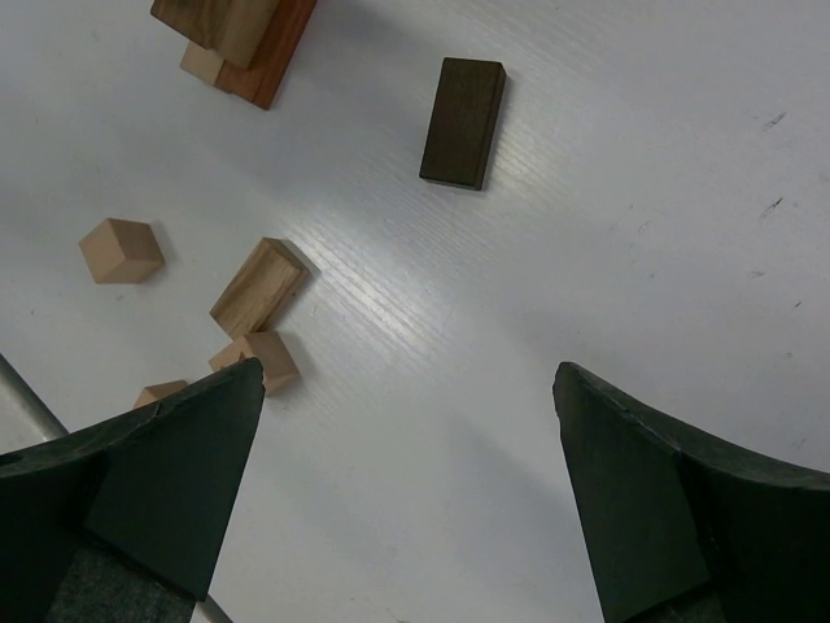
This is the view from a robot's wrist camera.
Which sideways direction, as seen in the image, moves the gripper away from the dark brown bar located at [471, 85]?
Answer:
Left
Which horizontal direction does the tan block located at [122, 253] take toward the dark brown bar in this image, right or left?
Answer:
Right
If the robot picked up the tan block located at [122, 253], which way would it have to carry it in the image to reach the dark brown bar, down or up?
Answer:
Up
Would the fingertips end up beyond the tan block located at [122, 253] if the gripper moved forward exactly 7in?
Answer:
Yep
